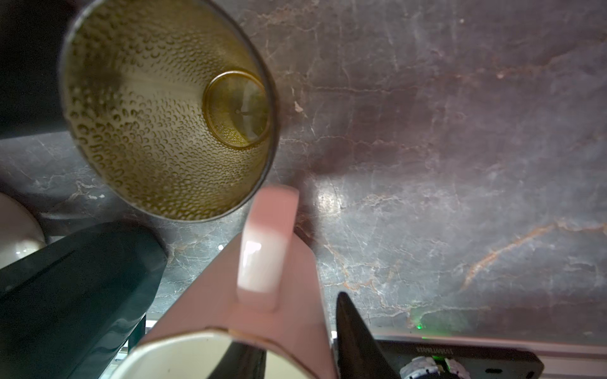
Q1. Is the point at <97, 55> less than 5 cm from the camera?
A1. Nope

